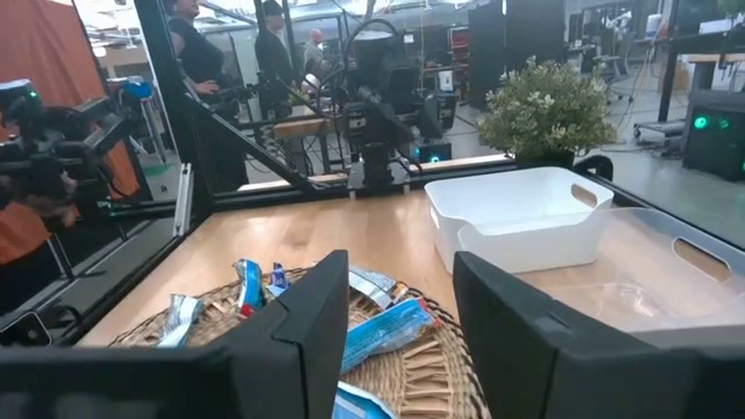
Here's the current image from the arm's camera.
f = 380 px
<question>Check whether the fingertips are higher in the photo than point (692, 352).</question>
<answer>yes</answer>
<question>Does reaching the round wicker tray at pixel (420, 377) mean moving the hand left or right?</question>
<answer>right</answer>
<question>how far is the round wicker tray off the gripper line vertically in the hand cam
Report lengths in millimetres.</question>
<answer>down 179</answer>
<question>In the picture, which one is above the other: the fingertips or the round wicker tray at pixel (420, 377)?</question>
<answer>the fingertips</answer>
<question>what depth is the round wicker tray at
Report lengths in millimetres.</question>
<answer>302</answer>
